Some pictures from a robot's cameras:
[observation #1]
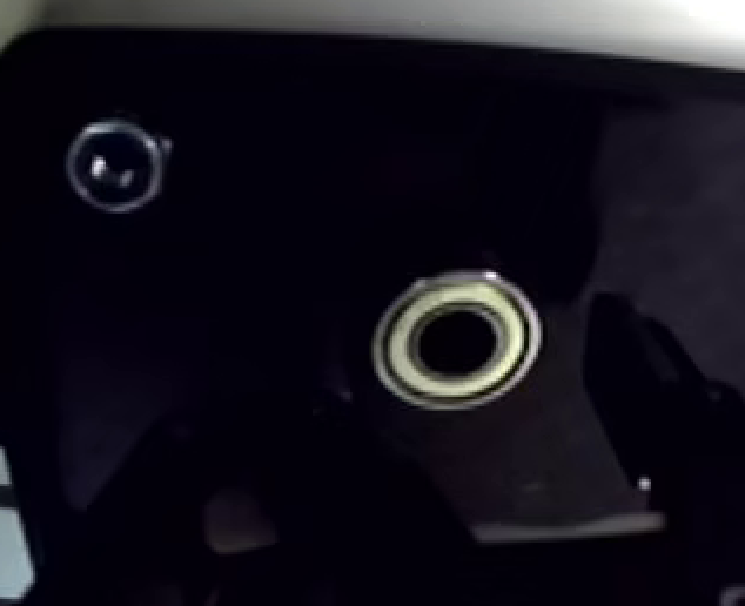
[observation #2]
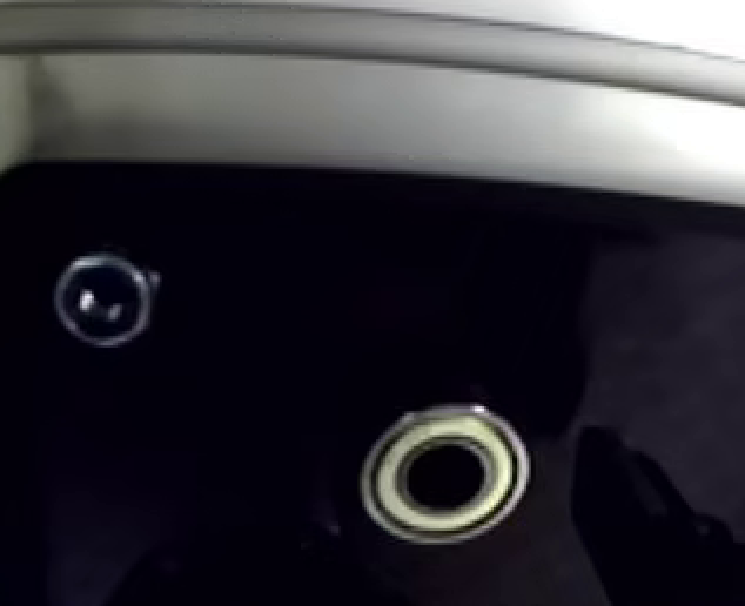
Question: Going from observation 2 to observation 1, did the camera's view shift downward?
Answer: yes

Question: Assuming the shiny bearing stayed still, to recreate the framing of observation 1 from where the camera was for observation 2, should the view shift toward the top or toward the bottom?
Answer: toward the bottom

